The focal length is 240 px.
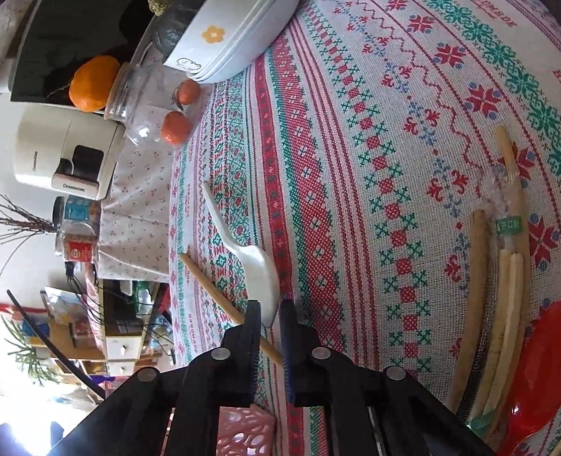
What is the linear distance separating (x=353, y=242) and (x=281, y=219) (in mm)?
50

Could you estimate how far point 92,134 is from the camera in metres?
0.38

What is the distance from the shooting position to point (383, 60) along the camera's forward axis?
95mm

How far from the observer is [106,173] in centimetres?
43.7

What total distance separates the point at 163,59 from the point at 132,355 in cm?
143.2

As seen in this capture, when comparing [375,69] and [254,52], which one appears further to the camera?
[254,52]

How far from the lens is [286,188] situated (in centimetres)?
14.0

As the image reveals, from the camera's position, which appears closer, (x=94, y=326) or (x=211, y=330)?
(x=211, y=330)

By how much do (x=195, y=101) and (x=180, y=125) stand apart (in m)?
0.05

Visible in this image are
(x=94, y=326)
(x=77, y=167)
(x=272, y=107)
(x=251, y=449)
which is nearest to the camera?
(x=251, y=449)

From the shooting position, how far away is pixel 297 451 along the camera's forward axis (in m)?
0.10

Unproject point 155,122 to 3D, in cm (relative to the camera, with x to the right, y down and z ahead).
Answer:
(-16.7, -14.7, 27.5)

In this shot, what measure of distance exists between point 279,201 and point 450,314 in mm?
108

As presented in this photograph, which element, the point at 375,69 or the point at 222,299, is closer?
the point at 375,69

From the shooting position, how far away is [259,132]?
16.8 cm

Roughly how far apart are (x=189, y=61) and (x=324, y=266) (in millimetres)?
204

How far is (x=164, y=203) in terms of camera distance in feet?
1.80

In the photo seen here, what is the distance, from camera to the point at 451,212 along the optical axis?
72 mm

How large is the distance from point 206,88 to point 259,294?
0.28m

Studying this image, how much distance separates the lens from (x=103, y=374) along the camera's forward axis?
1.03m

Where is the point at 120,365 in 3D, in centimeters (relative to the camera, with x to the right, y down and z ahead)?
(-98.7, 83.2, 106.6)

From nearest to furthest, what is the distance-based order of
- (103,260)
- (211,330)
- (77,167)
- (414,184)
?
(414,184)
(211,330)
(77,167)
(103,260)

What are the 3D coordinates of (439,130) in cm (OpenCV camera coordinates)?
(6.3, -4.0, 7.6)
